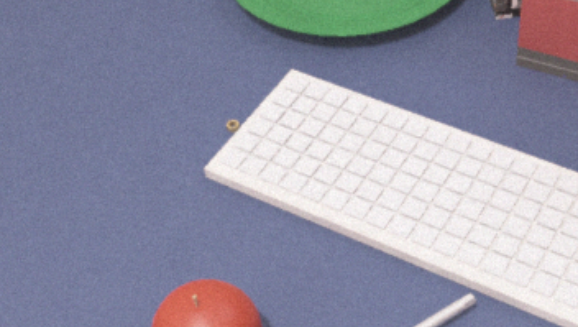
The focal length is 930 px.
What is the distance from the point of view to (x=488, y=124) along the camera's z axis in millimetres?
767

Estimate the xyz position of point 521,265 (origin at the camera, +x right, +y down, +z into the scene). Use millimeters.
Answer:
(165, 72, 647)

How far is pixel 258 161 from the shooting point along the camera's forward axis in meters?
0.744

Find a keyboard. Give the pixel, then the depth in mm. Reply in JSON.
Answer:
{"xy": [518, 229], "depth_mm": 669}

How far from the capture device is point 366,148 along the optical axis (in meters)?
0.741

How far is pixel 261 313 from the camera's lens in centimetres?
66.7

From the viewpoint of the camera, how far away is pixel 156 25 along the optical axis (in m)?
0.900

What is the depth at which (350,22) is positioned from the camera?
86.0 centimetres

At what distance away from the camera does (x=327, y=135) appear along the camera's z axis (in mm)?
755

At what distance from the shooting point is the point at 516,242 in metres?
0.661
